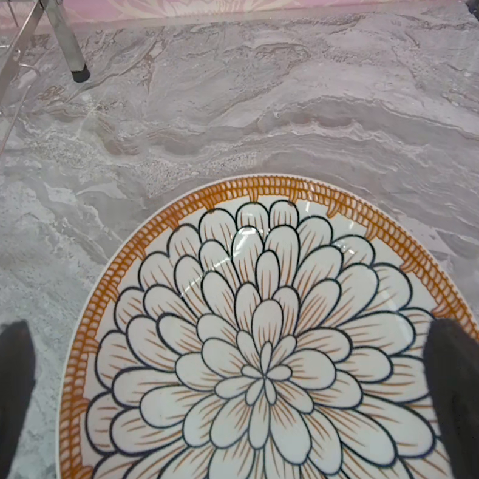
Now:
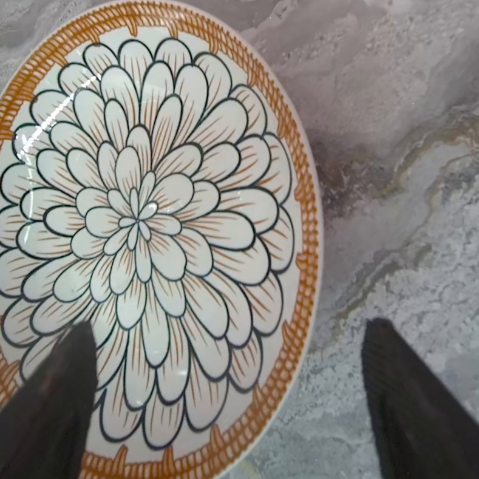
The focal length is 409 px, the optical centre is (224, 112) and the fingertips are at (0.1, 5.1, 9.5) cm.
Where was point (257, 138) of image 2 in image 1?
[419, 362]
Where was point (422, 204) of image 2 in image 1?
out of view
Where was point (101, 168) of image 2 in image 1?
[238, 305]
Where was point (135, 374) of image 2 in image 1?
out of view
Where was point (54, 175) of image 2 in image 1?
[186, 284]
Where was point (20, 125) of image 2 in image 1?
[186, 223]
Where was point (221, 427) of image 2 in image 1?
out of view
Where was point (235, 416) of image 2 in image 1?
out of view
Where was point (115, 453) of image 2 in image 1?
out of view
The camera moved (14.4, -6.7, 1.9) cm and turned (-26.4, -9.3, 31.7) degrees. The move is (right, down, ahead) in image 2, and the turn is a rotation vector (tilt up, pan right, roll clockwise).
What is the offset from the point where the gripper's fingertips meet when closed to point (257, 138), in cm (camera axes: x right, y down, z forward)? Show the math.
Match in image 1: (419, 362)
Lens distortion: small
Corrected for the turn = (419, 362) rotated by (26.4, 9.3, -31.7) degrees = (538, 18)
Disparity in x = 538 - 257 = 281 px
Pixels from centre = 538 - 224 = 314 px
Depth = (focal length × move right - pixels from centre × move ahead) / disparity = (409 × 14.4 - 314 × 1.9) / 281 = (5889.6 - 596.6) / 281 = 5293 / 281 = 18.8 cm
Right of the camera = (x - centre x) × depth / focal length = (257 - 224) × 18.8 / 409 = 1.5 cm
Down from the camera = (y - centre y) × depth / focal length = (138 - 112) × 18.8 / 409 = 1.2 cm
From the fingertips = (right, down, depth) - fingertips = (1.5, 1.2, 18.8) - (0.1, 5.1, 9.5) = (1.4, -3.9, 9.3) cm
Between the fingers? no
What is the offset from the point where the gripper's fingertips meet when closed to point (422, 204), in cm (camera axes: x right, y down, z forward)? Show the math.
Match in image 1: out of view, so can't triangulate
Depth by eye ≈ 17.0 cm
Right of the camera ≈ 8.2 cm
Down from the camera ≈ 3.6 cm
From the fingertips = (right, down, depth) - fingertips = (8.2, 3.6, 17.0) - (0.1, 5.1, 9.5) = (8.1, -1.5, 7.5) cm
Between the fingers? no
